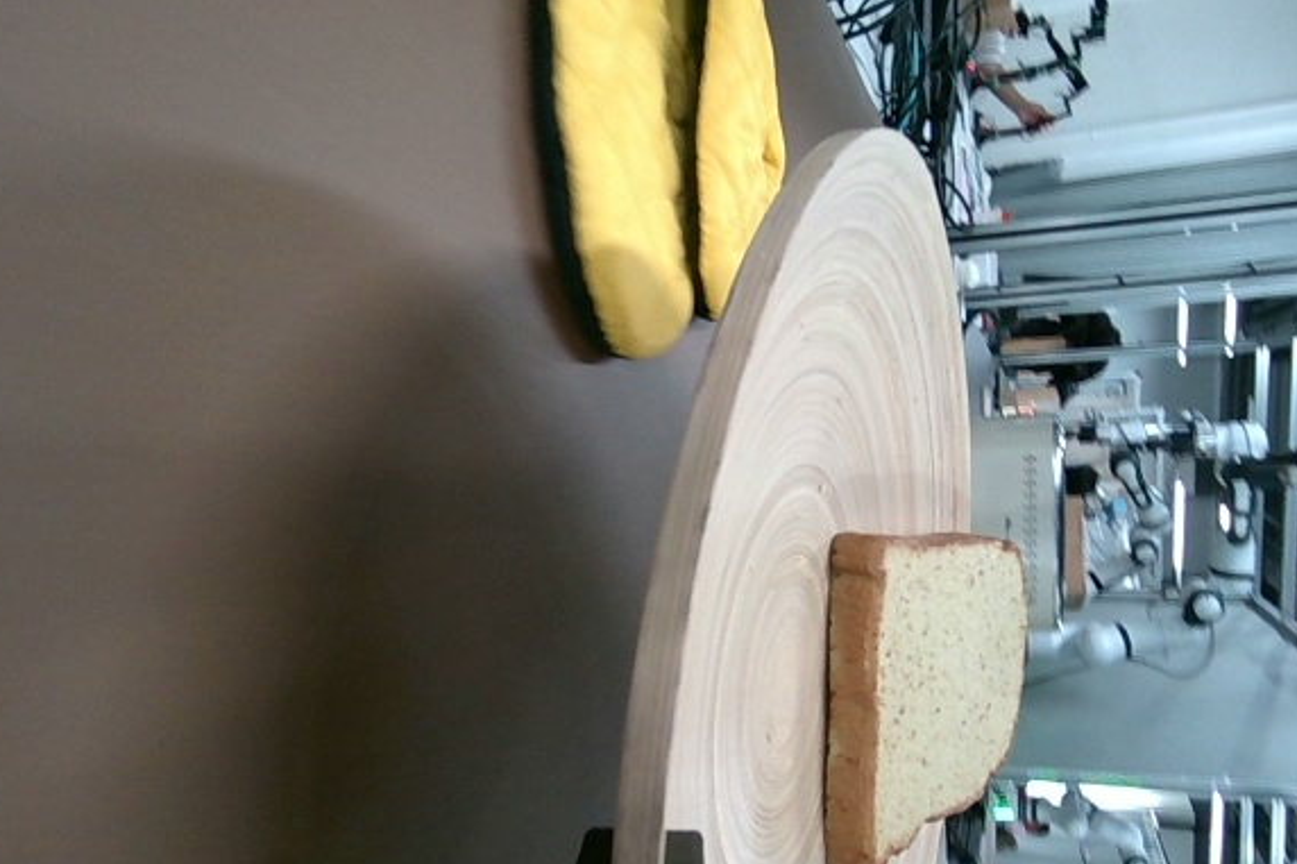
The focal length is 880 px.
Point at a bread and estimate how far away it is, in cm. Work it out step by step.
Pixel: (926, 608)
Edges: (924, 821), (929, 535)
Size in the image = √((929 - 924)² + (821 - 535)²) = 286 px
Real size ≈ 10.6 cm
Distance = focal length × real size / size in the image = 880 × 10.6 / 286 = 32.6 cm
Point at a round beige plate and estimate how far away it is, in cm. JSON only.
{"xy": [831, 416], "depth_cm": 25.9}
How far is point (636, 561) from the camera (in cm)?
32.6
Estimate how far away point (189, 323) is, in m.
0.151
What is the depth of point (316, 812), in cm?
17.7
